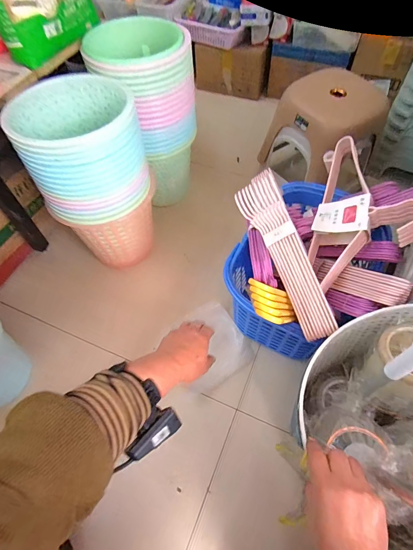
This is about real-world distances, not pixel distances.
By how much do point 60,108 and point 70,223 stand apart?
26.5cm

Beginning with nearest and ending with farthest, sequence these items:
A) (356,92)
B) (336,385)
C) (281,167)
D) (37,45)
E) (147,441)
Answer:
(147,441)
(336,385)
(37,45)
(356,92)
(281,167)

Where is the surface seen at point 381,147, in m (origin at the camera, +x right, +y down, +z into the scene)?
(0.639, -0.466, 1.146)

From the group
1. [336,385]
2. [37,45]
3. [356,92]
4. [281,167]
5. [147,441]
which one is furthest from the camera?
[281,167]

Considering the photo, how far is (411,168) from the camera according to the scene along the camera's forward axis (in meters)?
1.015

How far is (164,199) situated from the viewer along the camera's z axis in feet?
3.451

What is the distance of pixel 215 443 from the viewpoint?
72.1 cm

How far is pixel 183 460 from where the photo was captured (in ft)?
2.299

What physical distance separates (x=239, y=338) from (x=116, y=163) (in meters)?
0.529

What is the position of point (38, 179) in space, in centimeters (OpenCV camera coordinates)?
(-36.0, -20.4, 67.2)

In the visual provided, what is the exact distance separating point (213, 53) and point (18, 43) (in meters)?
0.950

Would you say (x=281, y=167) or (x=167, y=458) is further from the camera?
(x=281, y=167)

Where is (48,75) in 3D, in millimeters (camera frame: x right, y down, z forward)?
(-369, -466, 731)

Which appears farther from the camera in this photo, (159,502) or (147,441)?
(159,502)

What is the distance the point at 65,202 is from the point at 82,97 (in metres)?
0.255

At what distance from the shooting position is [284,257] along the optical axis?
22.59 inches

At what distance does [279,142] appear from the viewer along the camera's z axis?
1.145 m

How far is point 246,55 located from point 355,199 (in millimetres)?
1055

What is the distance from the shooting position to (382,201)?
650 mm

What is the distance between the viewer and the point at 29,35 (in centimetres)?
66.6

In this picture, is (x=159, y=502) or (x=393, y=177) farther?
(x=393, y=177)

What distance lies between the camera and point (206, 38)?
1.345m

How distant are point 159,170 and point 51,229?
409 millimetres
